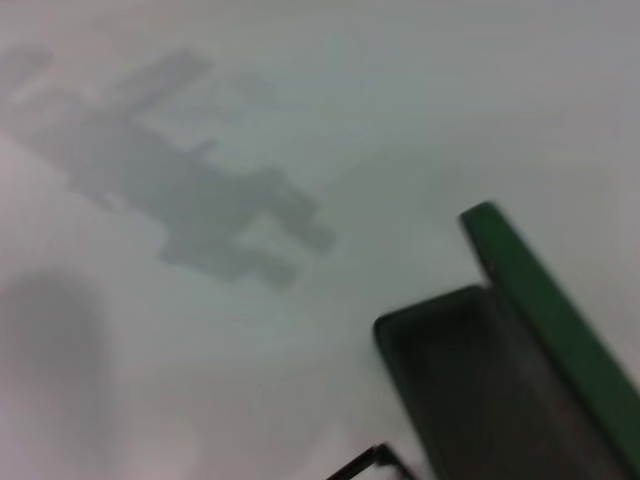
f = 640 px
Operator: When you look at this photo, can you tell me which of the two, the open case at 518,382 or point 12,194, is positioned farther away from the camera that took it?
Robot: Point 12,194
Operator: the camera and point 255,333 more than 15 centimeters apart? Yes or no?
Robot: Yes
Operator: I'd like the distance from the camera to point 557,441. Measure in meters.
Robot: 0.284 meters
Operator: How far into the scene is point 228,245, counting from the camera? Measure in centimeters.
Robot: 37.4 centimeters
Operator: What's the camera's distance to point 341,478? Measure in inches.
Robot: 11.1 inches
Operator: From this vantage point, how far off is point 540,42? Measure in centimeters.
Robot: 46.8 centimeters
